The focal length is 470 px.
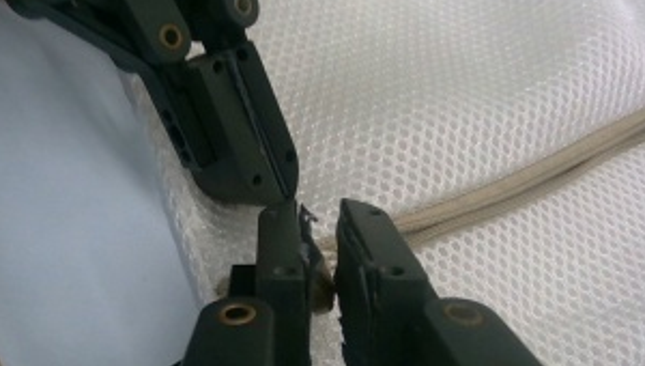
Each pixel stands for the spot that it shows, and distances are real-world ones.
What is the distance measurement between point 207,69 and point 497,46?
0.118 meters

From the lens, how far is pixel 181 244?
4.07 inches

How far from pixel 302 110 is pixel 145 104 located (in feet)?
0.143

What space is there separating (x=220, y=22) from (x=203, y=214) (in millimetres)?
41

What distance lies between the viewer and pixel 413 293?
0.072 meters

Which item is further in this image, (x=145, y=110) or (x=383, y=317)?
(x=145, y=110)

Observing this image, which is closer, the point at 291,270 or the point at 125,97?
the point at 291,270

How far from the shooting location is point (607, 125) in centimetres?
17.0

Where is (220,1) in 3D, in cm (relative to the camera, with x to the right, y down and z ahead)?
(-2.1, -3.8, 9.8)

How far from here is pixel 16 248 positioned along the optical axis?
0.106 meters

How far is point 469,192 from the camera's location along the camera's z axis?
0.130 metres

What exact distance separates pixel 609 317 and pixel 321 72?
100 mm

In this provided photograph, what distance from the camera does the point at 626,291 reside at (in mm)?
131

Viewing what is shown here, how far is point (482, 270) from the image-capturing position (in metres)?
0.120

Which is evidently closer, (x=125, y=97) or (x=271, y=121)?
(x=271, y=121)

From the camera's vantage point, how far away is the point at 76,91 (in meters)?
0.128

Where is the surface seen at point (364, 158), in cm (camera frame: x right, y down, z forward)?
(1.0, -0.6, 12.4)

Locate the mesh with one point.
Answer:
(489, 61)
